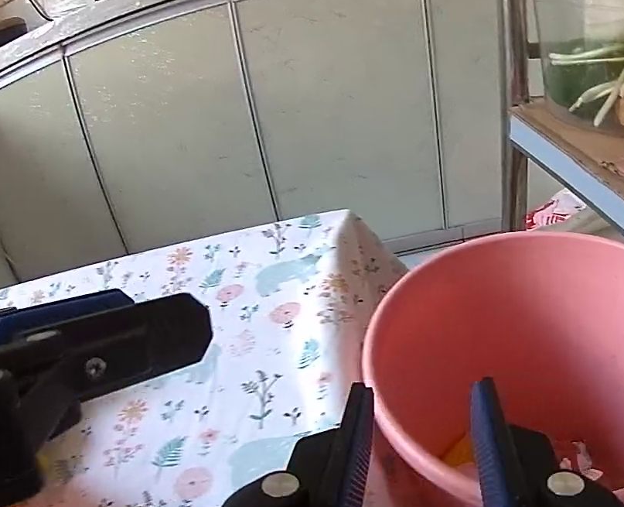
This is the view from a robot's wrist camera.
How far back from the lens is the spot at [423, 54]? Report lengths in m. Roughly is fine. 0.93
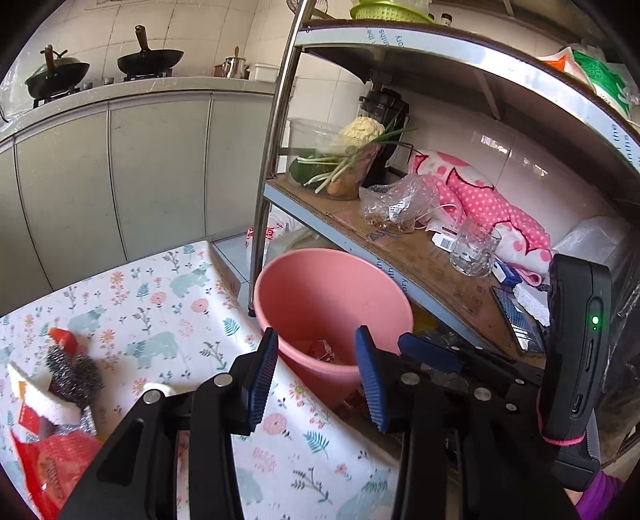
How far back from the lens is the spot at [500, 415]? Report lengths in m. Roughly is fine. 0.05
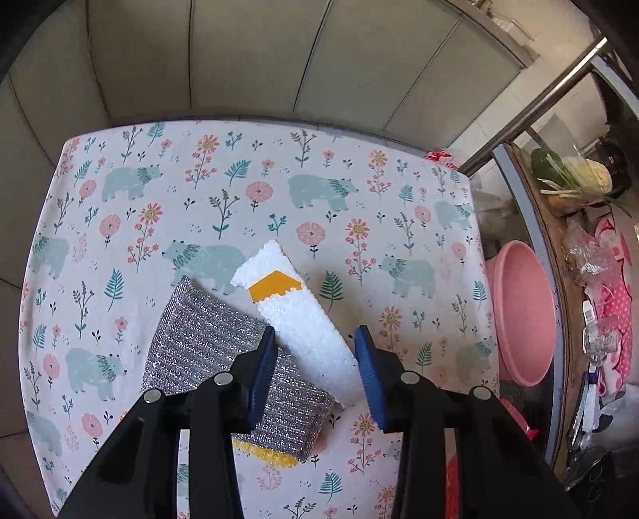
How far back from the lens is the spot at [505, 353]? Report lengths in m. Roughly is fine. 0.22
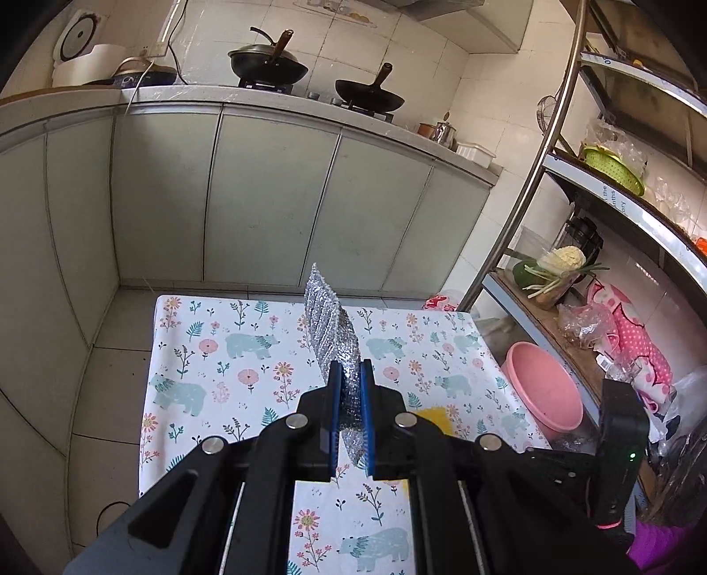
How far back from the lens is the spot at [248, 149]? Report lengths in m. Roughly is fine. 0.71
